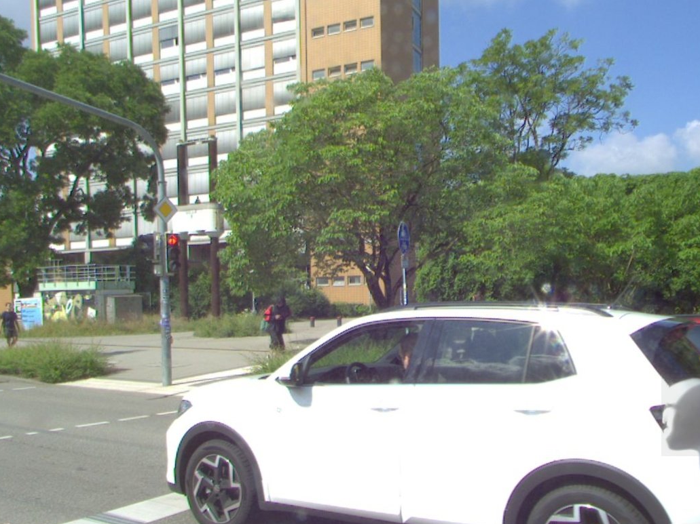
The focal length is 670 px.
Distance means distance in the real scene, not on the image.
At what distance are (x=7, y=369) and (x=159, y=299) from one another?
1111 inches

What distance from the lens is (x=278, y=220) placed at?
19503mm

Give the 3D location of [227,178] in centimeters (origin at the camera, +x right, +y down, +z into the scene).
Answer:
(-327, -213, 1819)

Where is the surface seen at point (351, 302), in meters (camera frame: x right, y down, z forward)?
(0.13, 3.05, 51.03)

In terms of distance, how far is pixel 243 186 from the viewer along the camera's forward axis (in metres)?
17.6

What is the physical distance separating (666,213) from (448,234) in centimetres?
708

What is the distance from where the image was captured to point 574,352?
349 cm

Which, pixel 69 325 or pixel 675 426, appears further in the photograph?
pixel 69 325

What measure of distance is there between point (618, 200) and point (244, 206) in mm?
12511

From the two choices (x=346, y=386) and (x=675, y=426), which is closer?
(x=675, y=426)

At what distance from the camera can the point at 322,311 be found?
47145 mm

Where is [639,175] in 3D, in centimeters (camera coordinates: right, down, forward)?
(1139, -326, 2621)

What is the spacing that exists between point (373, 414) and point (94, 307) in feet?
113

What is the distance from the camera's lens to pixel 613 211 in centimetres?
2072

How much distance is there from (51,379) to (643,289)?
1985cm

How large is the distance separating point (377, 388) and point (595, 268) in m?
19.0

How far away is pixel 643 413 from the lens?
320 centimetres

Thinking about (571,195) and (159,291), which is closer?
(571,195)

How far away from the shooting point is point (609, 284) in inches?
875

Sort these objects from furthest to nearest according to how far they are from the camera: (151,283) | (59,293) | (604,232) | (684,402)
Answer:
1. (151,283)
2. (59,293)
3. (604,232)
4. (684,402)

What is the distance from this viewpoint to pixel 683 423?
3.08m

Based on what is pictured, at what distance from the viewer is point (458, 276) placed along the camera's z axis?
93.2 feet

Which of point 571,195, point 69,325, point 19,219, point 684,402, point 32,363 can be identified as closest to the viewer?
point 684,402
